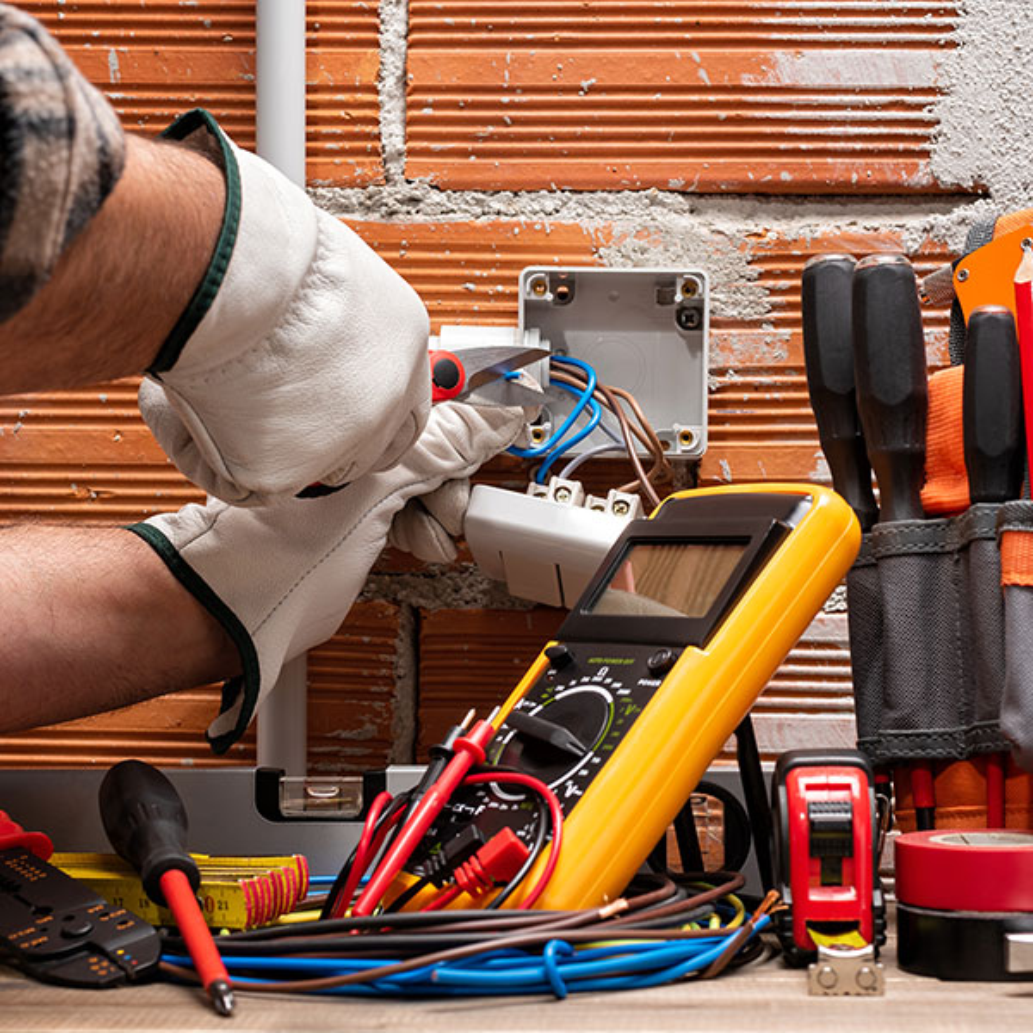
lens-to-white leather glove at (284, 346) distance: 30.0 inches
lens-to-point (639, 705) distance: 30.9 inches
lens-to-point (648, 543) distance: 34.4 inches
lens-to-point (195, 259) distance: 27.5 inches
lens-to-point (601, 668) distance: 32.3 inches
